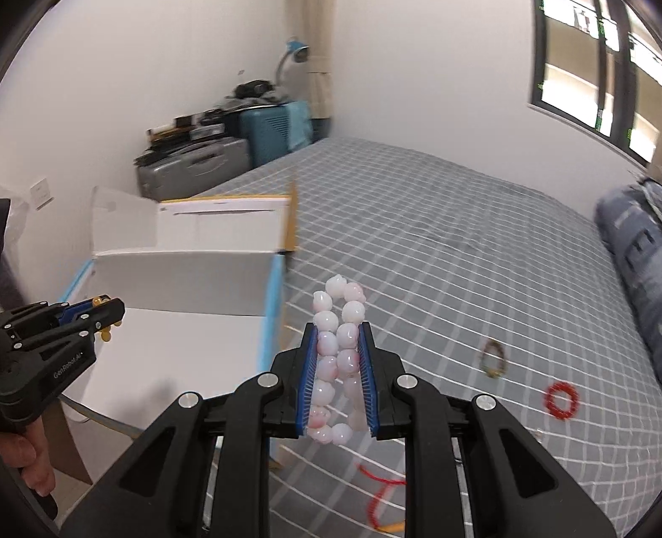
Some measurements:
[request] Would you say the point at (393, 115) is behind the box near (182, 284), depth-wise, from the camera's view?
A) No B) Yes
[reply] B
[request] What's the camera depth reading for the point at (246, 141)?
A) 179 cm B) 95 cm
[reply] B
[request] How far back from the lens is the point at (191, 464)?
A) 6 cm B) 9 cm C) 4 cm
[reply] C
[request] From where the camera stands, is the point at (316, 135) or the point at (519, 78) closer?
A) the point at (519, 78) B) the point at (316, 135)
[reply] A
[request] Work out how far the point at (118, 285) is from the camera's viewpoint.
A) 91 cm B) 55 cm C) 20 cm D) 33 cm
[reply] D
[request] what is distance of the point at (497, 308) to the camera
A) 43 cm B) 80 cm
[reply] A
